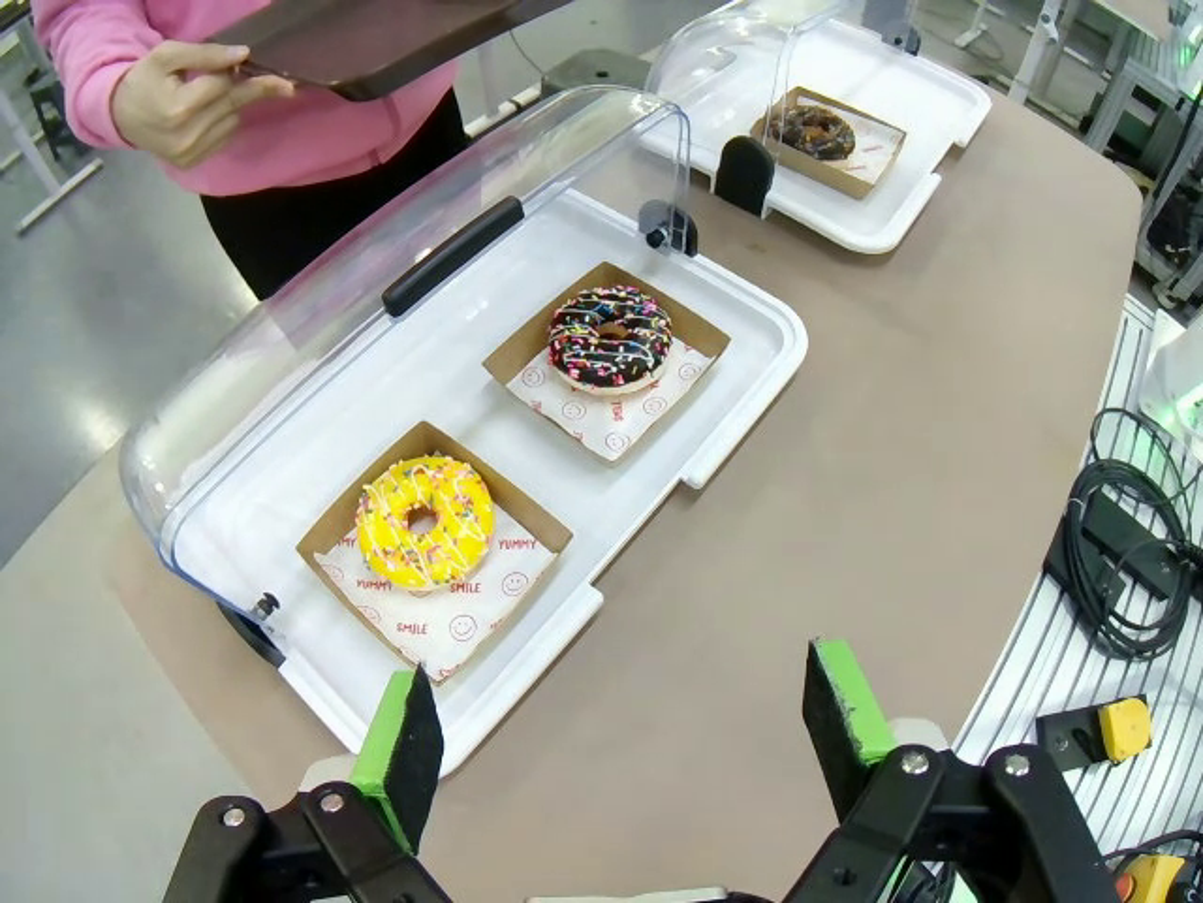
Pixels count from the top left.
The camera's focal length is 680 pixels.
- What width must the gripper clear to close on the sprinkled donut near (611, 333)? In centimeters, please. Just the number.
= 9.0
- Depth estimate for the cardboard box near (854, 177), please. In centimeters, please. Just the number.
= 60.4
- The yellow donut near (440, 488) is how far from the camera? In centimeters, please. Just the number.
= 44.3
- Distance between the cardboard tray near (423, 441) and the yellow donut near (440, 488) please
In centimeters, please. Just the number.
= 4.6
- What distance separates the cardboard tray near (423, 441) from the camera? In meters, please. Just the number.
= 0.471
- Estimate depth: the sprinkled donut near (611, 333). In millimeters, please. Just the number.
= 496
